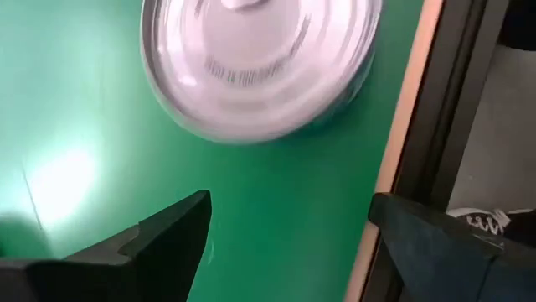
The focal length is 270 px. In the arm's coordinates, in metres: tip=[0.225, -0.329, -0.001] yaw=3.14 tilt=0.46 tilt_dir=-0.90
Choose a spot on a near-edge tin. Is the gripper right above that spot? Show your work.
Near-edge tin: pixel (260, 59)
Where the gripper would land: (296, 200)
Gap right in the image ≈ -0.003 m
Gap up in the image ≈ 0.046 m
Image right, in the arm's axes = (cos(yaw), sin(yaw)) = (cos(3.14), sin(3.14)) = (-1.000, 0.002)
Image up, in the arm's axes = (-sin(yaw), cos(yaw)) = (-0.002, -1.000)
Move = gap right × image right + gap up × image up = -0.003 × (-1.000, 0.002) + 0.046 × (-0.002, -1.000) = (0.003, -0.046) m
New position = tip + move = (0.225, -0.329) + (0.003, -0.046) = (0.228, -0.375) m
Distance to move = √(0.003² + (-0.046)²) = 0.046 m
Lined up (within 0.02 m)? 0.046 ≥ 0.02, so no
